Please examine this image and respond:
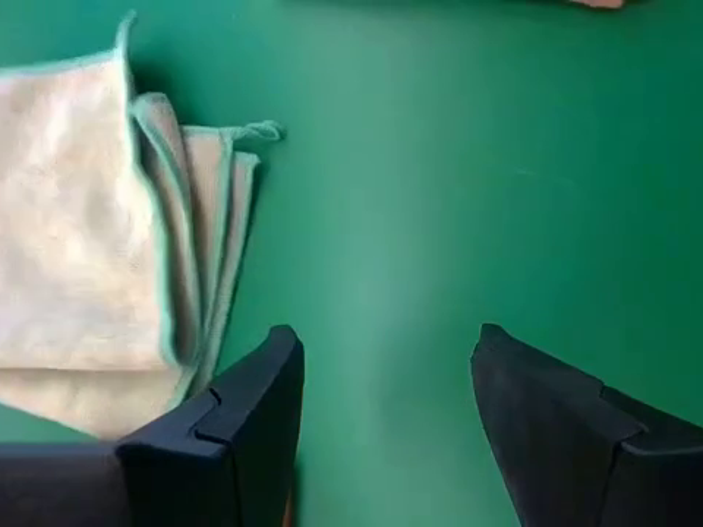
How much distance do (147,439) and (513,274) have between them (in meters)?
0.200

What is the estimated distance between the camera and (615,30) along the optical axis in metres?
0.231

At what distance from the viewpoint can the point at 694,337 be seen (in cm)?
20.7

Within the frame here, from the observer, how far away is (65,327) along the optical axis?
0.825 feet

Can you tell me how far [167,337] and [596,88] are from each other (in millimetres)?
243

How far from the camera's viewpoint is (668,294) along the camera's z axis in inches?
8.31

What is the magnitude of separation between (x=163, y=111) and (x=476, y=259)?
0.182 meters

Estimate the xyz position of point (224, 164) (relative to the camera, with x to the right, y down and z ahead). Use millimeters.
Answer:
(-69, -54, 256)

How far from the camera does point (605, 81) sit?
0.229m

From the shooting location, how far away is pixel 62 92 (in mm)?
288

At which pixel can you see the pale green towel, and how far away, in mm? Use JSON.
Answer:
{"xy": [60, 264], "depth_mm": 266}

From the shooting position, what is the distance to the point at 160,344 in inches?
9.23

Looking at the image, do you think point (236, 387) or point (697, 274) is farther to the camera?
point (697, 274)

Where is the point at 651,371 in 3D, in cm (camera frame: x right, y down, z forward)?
(13.2, 4.7, 20.9)

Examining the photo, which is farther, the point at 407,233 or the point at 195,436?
the point at 407,233

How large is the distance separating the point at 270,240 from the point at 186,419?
7.92 inches

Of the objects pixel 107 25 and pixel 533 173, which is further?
pixel 107 25

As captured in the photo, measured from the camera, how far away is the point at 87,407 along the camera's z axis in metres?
0.257
